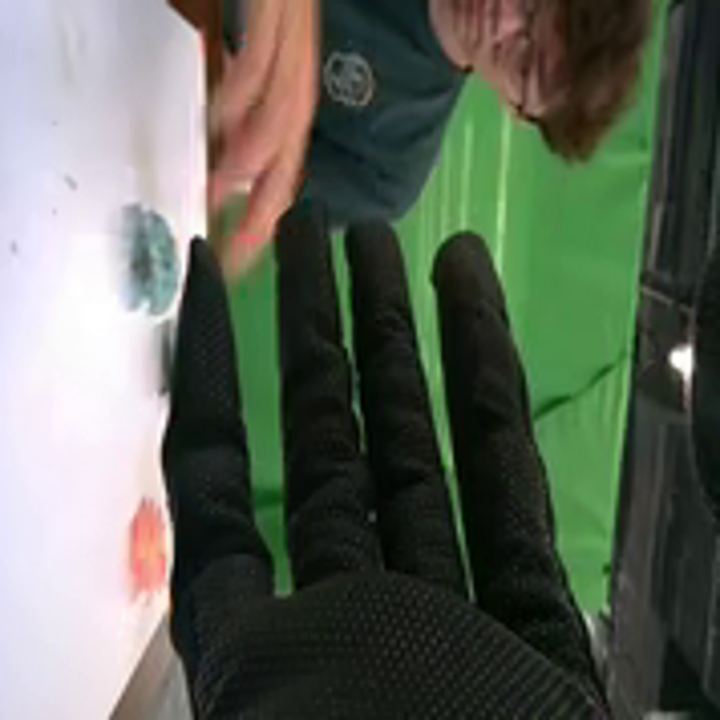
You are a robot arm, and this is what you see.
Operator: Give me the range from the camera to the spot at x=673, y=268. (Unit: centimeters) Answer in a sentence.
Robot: From the lens, the spot at x=673, y=268 is about 232.1 cm away.
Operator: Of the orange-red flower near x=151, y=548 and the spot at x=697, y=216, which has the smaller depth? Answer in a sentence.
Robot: Comparing how far the orange-red flower near x=151, y=548 and the spot at x=697, y=216 are from the camera, the nearer is the orange-red flower near x=151, y=548.
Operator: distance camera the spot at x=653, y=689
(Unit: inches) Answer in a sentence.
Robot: In this image, the depth of the spot at x=653, y=689 is roughly 96.0 in.
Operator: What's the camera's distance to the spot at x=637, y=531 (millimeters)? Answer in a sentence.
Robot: The spot at x=637, y=531 is at a depth of 2560 mm.
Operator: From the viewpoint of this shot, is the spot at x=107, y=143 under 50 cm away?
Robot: Yes
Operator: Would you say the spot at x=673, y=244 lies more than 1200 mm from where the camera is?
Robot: Yes
